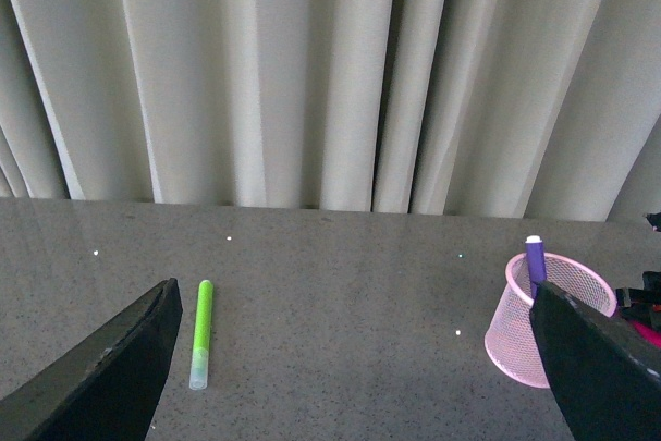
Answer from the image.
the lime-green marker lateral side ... Left.
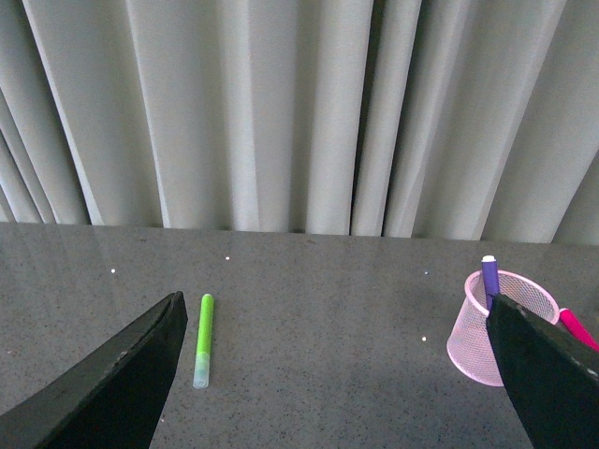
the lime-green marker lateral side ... Left.
